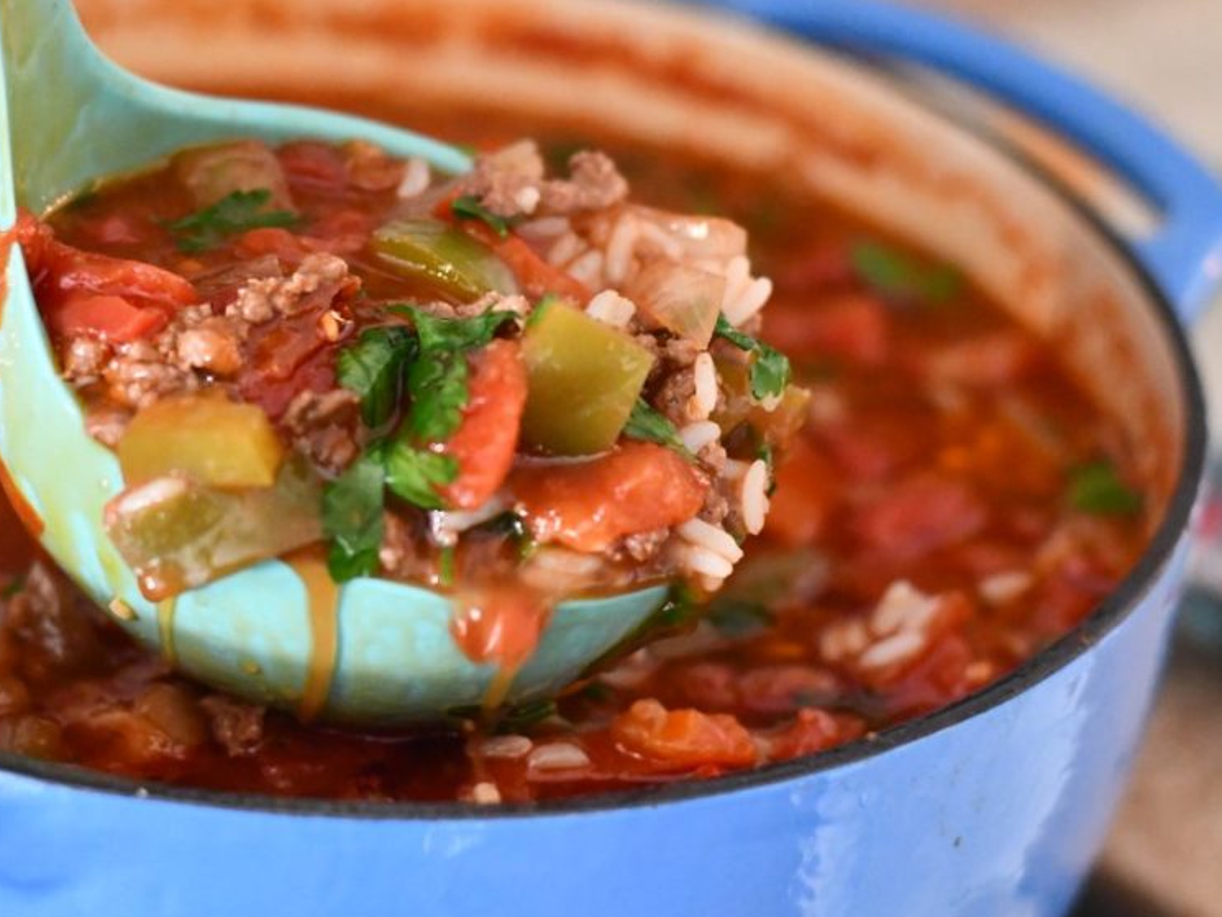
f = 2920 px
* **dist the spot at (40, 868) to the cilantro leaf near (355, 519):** 56 millimeters
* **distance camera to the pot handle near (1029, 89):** 513 millimeters
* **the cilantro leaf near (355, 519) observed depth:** 348 millimeters
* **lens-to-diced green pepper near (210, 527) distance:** 348 millimeters
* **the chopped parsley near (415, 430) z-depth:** 348 millimeters
